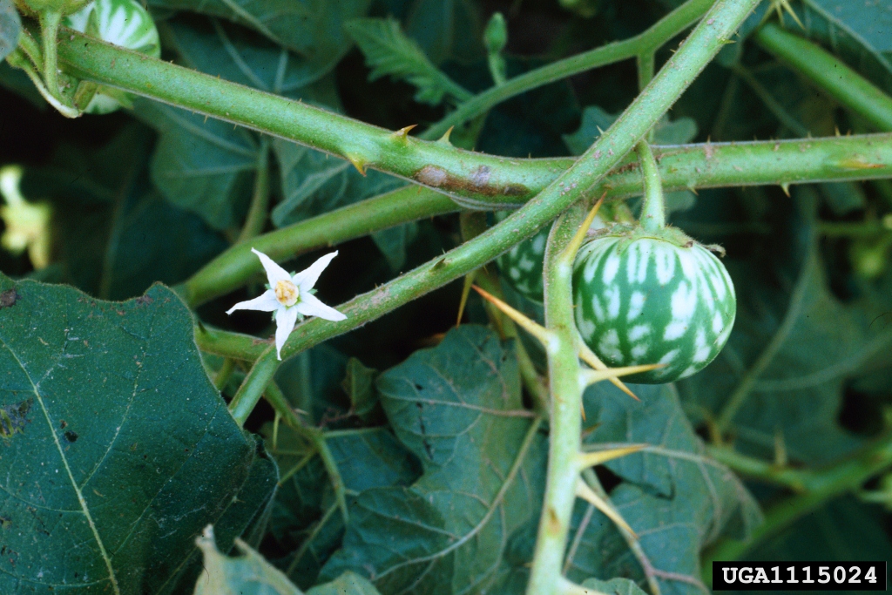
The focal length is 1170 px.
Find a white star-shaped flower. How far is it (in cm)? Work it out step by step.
Pixel: (290, 297)
Endpoints: (226, 313), (336, 255)
Apparent span = sqrt((336 - 226)^2 + (313 - 255)^2) = 124 px
True span: about 2.0 cm
Depth = focal length * true span / apparent span = 1170 * 2.0 / 124 = 18.9 cm
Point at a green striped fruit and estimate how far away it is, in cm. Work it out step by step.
Pixel: (653, 302)
Endpoints: (577, 260), (725, 341)
Apparent span = sqrt((725 - 577)^2 + (341 - 260)^2) = 169 px
True span: about 2.8 cm
Depth = focal length * true span / apparent span = 1170 * 2.8 / 169 = 19.4 cm
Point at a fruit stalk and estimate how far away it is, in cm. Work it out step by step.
Pixel: (652, 190)
Endpoints: (645, 141), (656, 230)
Apparent span = sqrt((656 - 645)^2 + (230 - 141)^2) = 90 px
True span: about 1.5 cm
Depth = focal length * true span / apparent span = 1170 * 1.5 / 90 = 19.5 cm
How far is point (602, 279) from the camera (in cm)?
19.6
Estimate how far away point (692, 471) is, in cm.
27.2
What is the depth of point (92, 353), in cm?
20.2
